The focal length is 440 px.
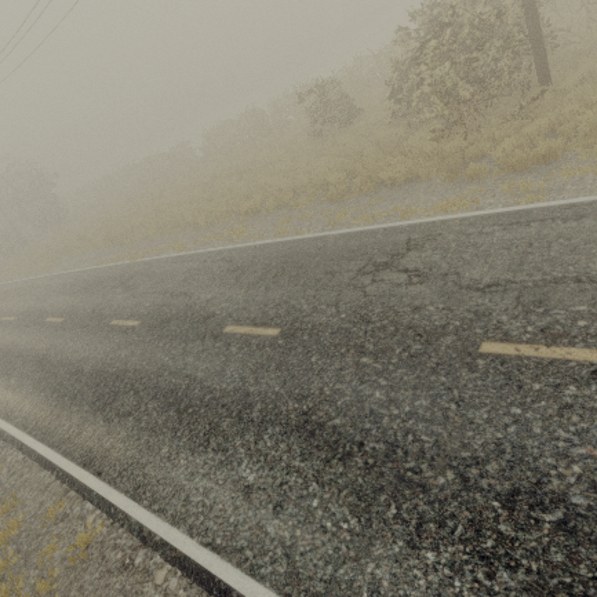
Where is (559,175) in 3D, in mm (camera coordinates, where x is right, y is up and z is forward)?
(4903, 2379, 8916)

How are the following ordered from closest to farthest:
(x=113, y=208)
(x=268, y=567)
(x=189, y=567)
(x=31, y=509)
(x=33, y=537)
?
(x=268, y=567) < (x=189, y=567) < (x=33, y=537) < (x=31, y=509) < (x=113, y=208)

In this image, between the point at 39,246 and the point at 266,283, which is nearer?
the point at 266,283

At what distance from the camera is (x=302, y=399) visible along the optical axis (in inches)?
260

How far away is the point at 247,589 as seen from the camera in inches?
191

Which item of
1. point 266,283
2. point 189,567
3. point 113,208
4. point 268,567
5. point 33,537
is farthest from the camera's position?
point 113,208

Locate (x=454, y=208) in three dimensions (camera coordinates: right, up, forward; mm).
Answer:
(3146, 1879, 9411)

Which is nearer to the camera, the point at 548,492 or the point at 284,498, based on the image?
the point at 548,492

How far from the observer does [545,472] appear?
4.52 metres

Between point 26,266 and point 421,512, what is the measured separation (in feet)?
102

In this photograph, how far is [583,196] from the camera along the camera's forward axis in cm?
785

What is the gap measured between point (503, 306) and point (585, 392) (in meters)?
1.66

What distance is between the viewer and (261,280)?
1029cm

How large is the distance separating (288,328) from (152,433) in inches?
118

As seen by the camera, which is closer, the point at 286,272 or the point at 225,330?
the point at 225,330

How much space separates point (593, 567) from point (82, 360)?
10.8 meters

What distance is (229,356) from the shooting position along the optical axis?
8.29 metres

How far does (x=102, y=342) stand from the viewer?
1143cm

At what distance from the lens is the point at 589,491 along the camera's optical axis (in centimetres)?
427

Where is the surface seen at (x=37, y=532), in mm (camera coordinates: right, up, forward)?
(-4323, -3858, 7097)

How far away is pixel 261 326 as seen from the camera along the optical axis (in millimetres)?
8641

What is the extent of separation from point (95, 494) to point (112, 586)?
5.49ft
